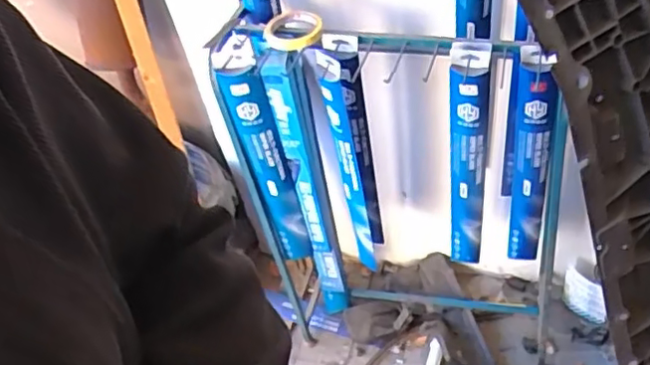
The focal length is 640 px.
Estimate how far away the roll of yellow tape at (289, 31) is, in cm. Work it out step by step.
Edge pixels: (263, 31), (323, 31)
Physical size ≈ 10.1 cm
Apparent size = 323 - 263 = 60 px
Distance = focal length × physical size / apparent size = 640 × 10.1 / 60 = 107.7 cm
